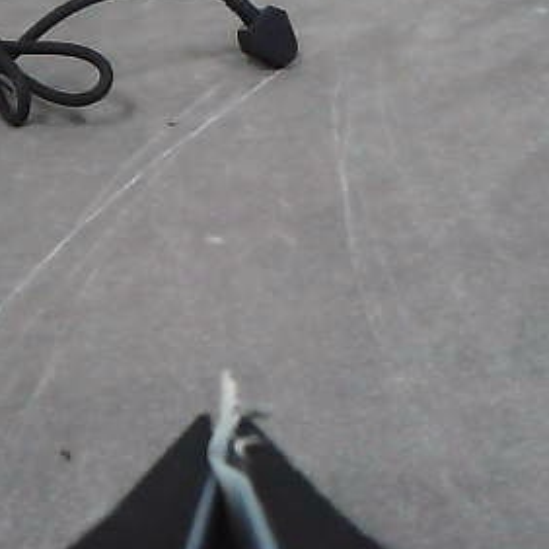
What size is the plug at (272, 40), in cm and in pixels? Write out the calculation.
True size ≈ 3.5 cm
Edges: (253, 19), (291, 61)
Apparent size = √((291 - 253)² + (61 - 19)²) = 57 px
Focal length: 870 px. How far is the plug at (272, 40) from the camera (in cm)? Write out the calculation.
Depth = focal length × true size / apparent size = 870 × 3.5 / 57 = 53.4 cm
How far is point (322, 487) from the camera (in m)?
0.27
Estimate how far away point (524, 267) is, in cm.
36.8
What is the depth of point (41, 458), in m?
0.28
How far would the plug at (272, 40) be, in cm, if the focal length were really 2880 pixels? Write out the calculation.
Depth = focal length × true size / apparent size = 2880 × 3.5 / 57 = 176.8 cm
